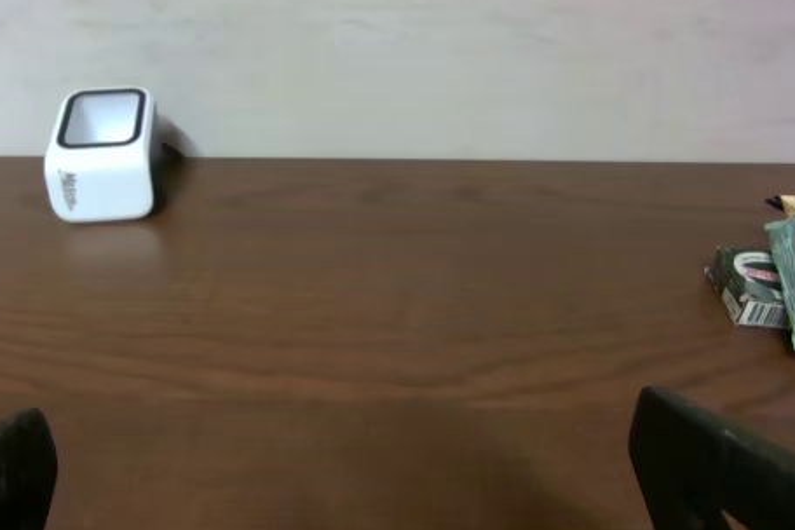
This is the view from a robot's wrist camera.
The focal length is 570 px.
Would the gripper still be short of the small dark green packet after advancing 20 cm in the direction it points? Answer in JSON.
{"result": true}
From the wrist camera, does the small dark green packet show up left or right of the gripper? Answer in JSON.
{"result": "right"}
